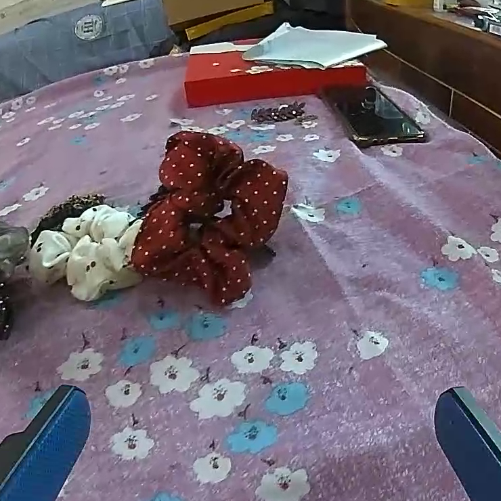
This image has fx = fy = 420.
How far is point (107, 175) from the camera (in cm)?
37.8
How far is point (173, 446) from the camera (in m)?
0.18
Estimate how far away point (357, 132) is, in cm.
39.4
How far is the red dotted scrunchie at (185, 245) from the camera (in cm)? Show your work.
Actual size: about 8.6 cm
Opposite edges: (182, 283), (237, 146)
Apparent size = sqrt((237 - 182)^2 + (283 - 146)^2) = 148 px
Distance = focal length * actual size / apparent size = 420 * 8.6 / 148 = 24.4 cm
